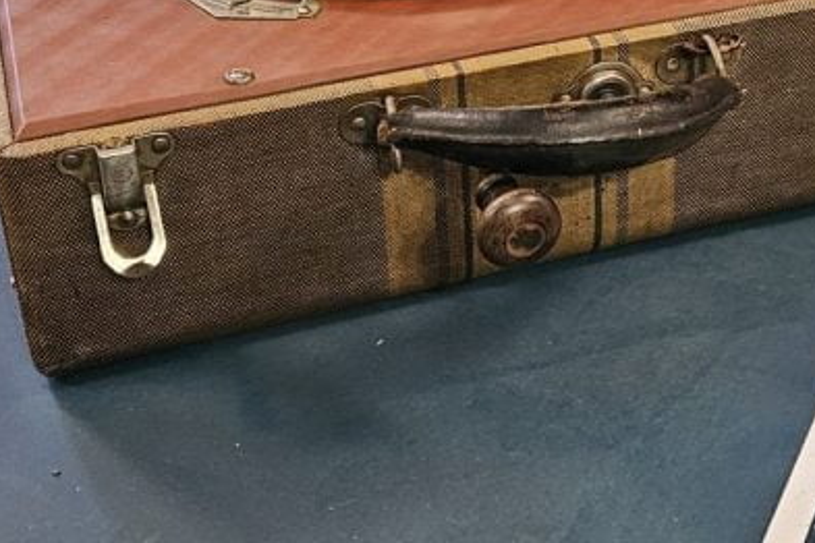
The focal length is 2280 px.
Camera-to-metal latch at (123,197) range? Round it. Reply in plain English.
The metal latch at (123,197) sits 35 inches from the camera.
Estimate how far from the lens the tweed covered case at (419,220) is. Round it. Reply in plain English.
Seen from the camera, the tweed covered case at (419,220) lies at a depth of 38 inches.
How much distance lies between the tweed covered case at (419,220) and the metal latch at (123,197), point to point? Round it. Reply in plain English.
As the crow flies, the tweed covered case at (419,220) to the metal latch at (123,197) is 5 inches.
how far between the point at (513,88) and the point at (256,170)
Round it. Reply in plain English.
Straight-line distance, the point at (513,88) to the point at (256,170): 4 inches.
is the point at (256,170) further away than 20 inches from cam
True or false?
True.
Distance of the point at (424,25) from the lens? Round it. Reply in plain English.
The z-distance from the camera to the point at (424,25) is 38 inches.
How far from the point at (424,25) is the point at (755,73)? Round it. Reply in plain English.
The point at (755,73) and the point at (424,25) sit about 6 inches from each other.
